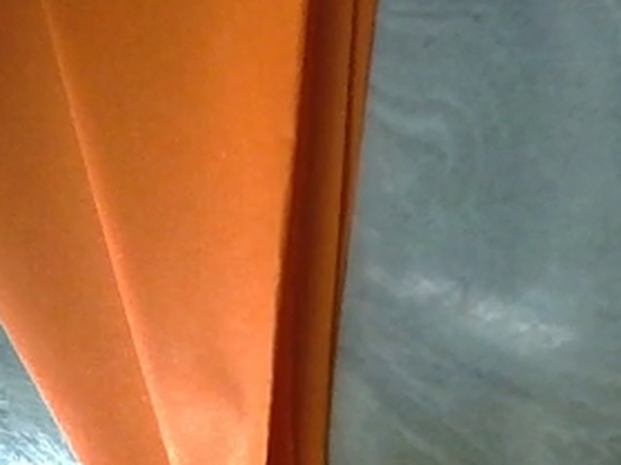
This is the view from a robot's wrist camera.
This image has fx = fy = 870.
If you stretched a string from the spot at pixel 486,283 straight to the spot at pixel 484,181, how long would it be?
Answer: 0.7 centimeters
Give me the direct distance from the orange paper at 165,130 to the spot at pixel 468,283.
Answer: 3.1 centimeters
How far into the scene is the orange paper at 165,130, counting from the camera?
Answer: 7.8 centimeters
How much distance separates the camera from the spot at pixel 254,167?
Answer: 7.2 centimeters
Give the depth of the spot at pixel 294,1 relative to the camera.
Answer: 6.6 centimeters
How far away does the spot at pixel 415,448 sit from the point where this was shot?
Answer: 7.0 centimeters
What's the depth of the spot at pixel 486,283 in this frame?
Answer: 6.2 centimeters
